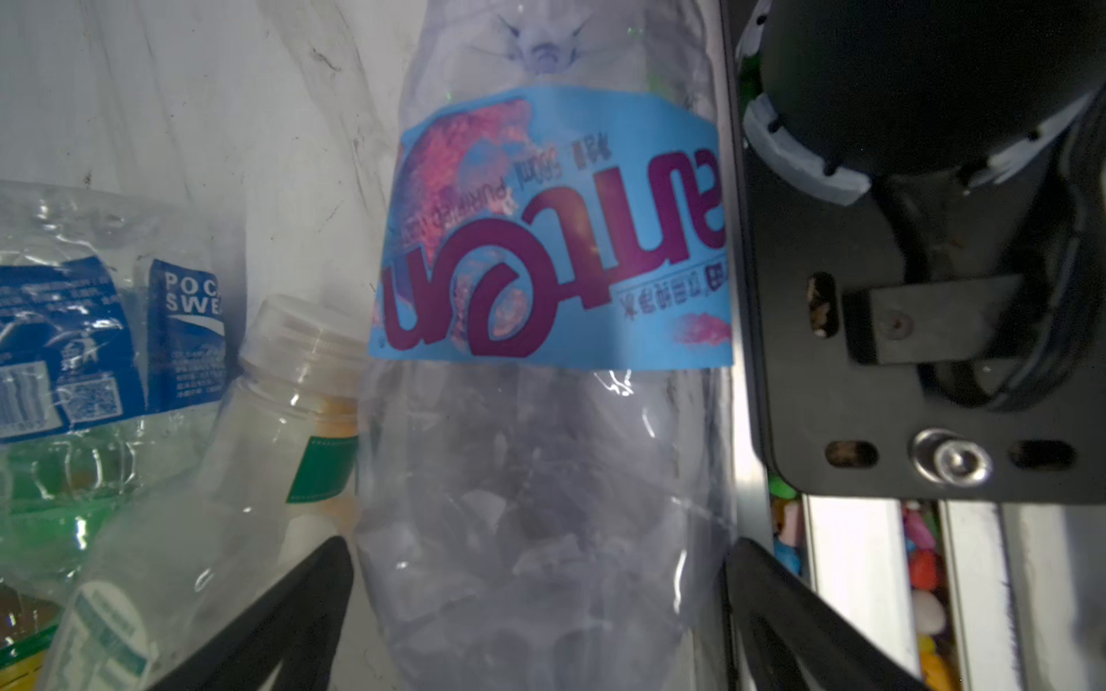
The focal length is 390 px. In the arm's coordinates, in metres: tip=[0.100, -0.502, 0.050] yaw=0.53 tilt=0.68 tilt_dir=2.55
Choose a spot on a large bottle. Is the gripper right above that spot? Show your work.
Large bottle: at (508, 334)
Going straight down, the gripper lands at: (574, 525)
Offset right in the picture ≈ -0.001 m
Offset up in the picture ≈ 0.050 m
Picture right, in the arm's axes = (cos(yaw), sin(yaw)) = (cos(0.53), sin(0.53)) = (0.863, 0.506)
Picture up, in the arm's axes = (-sin(yaw), cos(yaw)) = (-0.506, 0.863)
Move = offset right × picture right + offset up × picture up = -0.001 × (0.863, 0.506) + 0.050 × (-0.506, 0.863) = (-0.026, 0.043) m
Goal = tip + move = (0.100, -0.502) + (-0.026, 0.043) = (0.074, -0.459) m
Distance to move = √((-0.026)² + 0.043²) = 0.050 m
Lined up (within 0.02 m)? 0.050 ≥ 0.02, so no
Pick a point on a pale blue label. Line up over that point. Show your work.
Pale blue label: at (555, 246)
Going straight down, the gripper lands at: (574, 525)
Offset right in the picture ≈ 0.010 m (measured parallel to the ground, though from here the point appears left of the landing spot)
Offset up in the picture ≈ 0.067 m
Picture right, in the arm's axes = (cos(yaw), sin(yaw)) = (cos(0.53), sin(0.53)) = (0.863, 0.506)
Picture up, in the arm's axes = (-sin(yaw), cos(yaw)) = (-0.506, 0.863)
Move = offset right × picture right + offset up × picture up = 0.010 × (0.863, 0.506) + 0.067 × (-0.506, 0.863) = (-0.025, 0.063) m
Goal = tip + move = (0.100, -0.502) + (-0.025, 0.063) = (0.075, -0.439) m
Distance to move = √((-0.025)² + 0.063²) = 0.068 m
Lined up before moving (within 0.02 m)? 0.068 ≥ 0.02, so no
